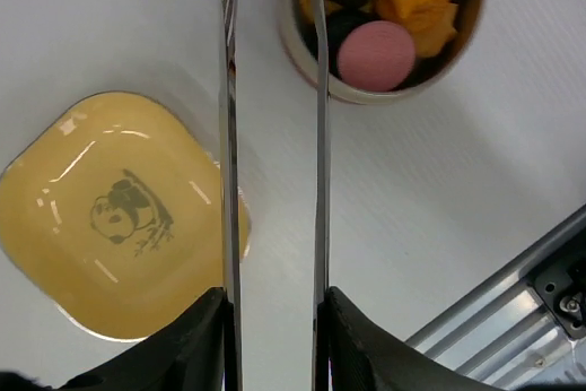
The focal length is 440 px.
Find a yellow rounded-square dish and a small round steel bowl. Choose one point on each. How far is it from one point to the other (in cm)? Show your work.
Yellow rounded-square dish: pixel (105, 211), depth ≈ 30.7 cm
Small round steel bowl: pixel (421, 77), depth ≈ 26.0 cm
Difference in the image plane ≈ 21.9 cm
Depth difference = 30.7 - 26.0 = 4.7 cm
Straight-line distance = √(difference in the image plane² + depth difference²) = √(21.9² + 4.7²) = 22.4 cm
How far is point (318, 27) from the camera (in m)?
0.253
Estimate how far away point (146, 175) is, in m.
0.302
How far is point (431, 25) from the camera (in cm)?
25.5
